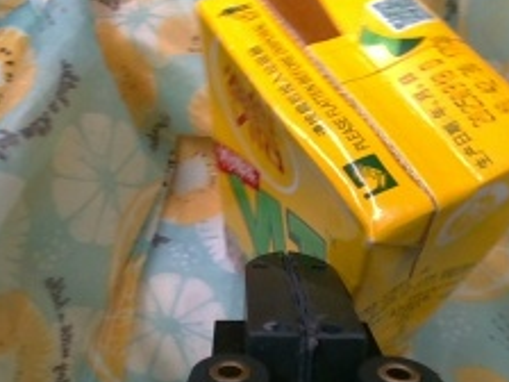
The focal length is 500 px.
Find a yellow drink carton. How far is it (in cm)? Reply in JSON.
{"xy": [387, 153], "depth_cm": 9.1}
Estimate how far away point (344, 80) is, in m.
0.097
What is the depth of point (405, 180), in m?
0.089
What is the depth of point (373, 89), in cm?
9.6
